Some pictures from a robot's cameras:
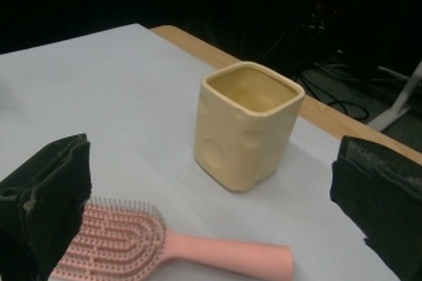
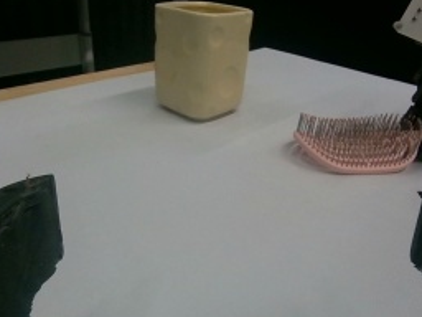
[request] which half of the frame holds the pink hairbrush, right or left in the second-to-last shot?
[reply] Left.
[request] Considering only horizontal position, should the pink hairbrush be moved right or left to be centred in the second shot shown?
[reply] Left.
